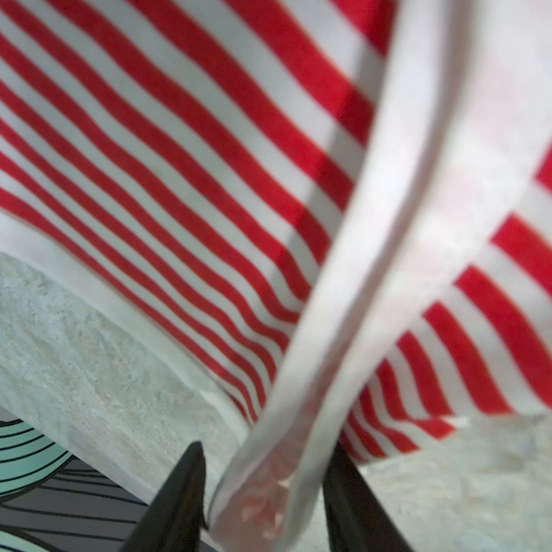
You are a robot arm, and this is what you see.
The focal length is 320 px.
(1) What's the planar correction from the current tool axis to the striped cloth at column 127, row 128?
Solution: It's 0.027 metres to the left and 0.083 metres up in the gripper's frame.
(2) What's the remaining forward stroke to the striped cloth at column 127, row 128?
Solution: Around 0.010 metres to go.
